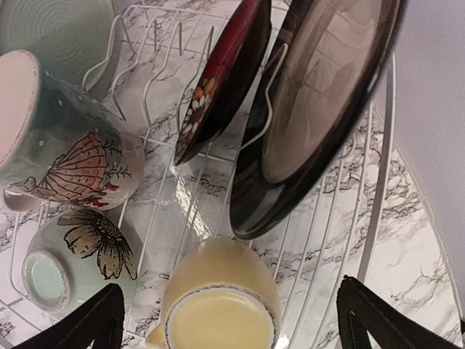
If pixels are streamed from the bottom row upward, does the small yellow mug at x=219, y=313 arrive before the cream printed mug at x=69, y=145? Answer in JSON.
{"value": "yes"}
When the cream printed mug at x=69, y=145 is pulled away from the small yellow mug at x=219, y=313, which side of the cream printed mug at x=69, y=145 goes first, right or left? Answer in JSON.
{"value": "left"}
After turning the printed photo 360 degrees, which side of the small yellow mug at x=219, y=313 is the cream printed mug at x=69, y=145 on, left or right? Answer in JSON.
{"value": "left"}
